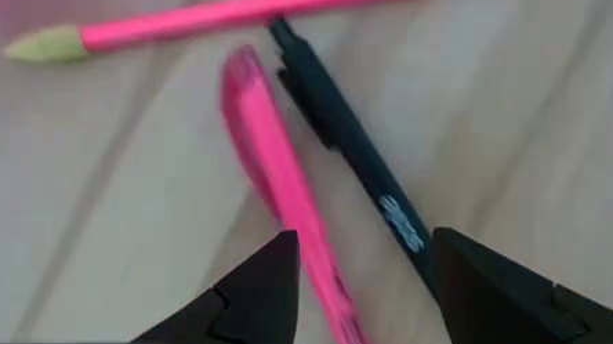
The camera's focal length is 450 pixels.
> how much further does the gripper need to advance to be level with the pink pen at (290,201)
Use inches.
Close to 1.3 inches.
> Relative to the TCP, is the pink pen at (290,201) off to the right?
No
